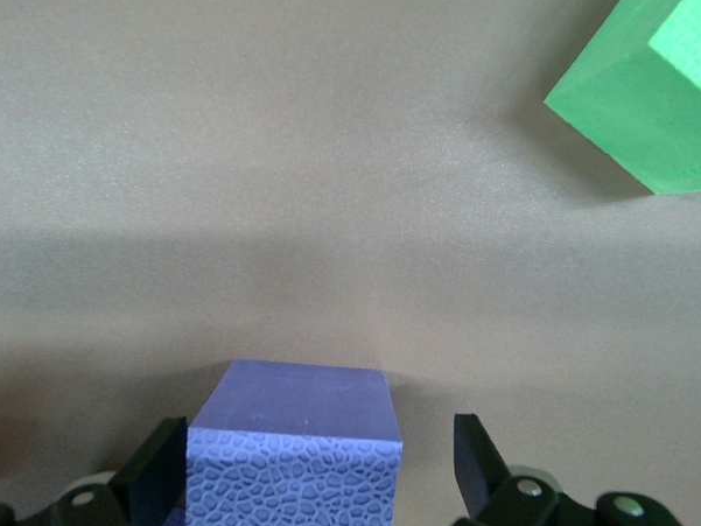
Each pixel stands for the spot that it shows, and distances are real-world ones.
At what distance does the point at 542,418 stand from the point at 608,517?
9.7cm

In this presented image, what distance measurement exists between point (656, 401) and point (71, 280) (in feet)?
0.80

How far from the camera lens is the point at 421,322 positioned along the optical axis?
18.1 centimetres

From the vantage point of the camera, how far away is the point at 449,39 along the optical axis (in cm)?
17.1

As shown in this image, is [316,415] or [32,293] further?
[32,293]

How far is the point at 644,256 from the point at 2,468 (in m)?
0.27

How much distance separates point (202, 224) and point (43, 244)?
6.3 cm

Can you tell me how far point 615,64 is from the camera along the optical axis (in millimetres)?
130

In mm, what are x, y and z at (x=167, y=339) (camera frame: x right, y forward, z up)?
(-73, 179, -31)

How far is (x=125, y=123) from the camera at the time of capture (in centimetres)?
17.1

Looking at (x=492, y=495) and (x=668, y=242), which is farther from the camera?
(x=668, y=242)

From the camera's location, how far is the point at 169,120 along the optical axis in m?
0.17

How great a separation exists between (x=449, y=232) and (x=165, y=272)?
0.371 ft

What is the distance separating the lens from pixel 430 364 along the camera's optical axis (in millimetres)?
183

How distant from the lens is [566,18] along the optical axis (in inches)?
6.75

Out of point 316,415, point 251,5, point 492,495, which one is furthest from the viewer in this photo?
point 251,5

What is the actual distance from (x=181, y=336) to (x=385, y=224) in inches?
3.63

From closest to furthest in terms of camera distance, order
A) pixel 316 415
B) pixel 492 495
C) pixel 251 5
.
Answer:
pixel 492 495 < pixel 316 415 < pixel 251 5

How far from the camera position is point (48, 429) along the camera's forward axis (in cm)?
18.2

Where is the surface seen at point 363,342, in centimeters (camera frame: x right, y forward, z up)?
(0.5, 18.1, -3.2)

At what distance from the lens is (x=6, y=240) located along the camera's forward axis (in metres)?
0.17

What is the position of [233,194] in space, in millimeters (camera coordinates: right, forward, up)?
(-45, 175, 27)
